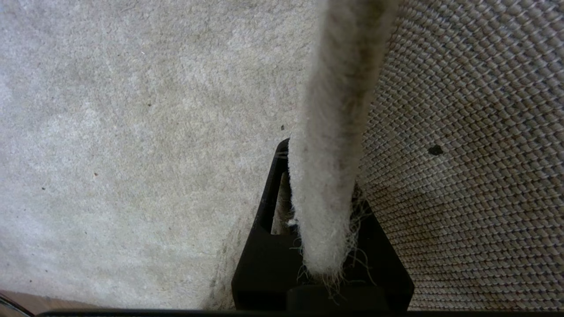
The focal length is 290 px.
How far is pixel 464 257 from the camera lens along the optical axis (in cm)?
13.3

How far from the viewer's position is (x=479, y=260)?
5.08 inches

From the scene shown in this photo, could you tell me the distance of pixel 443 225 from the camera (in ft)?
0.44

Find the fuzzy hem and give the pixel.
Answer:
(328,175)

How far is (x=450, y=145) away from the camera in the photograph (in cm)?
12.2

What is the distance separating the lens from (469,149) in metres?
0.12

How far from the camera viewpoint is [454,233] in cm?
13.2
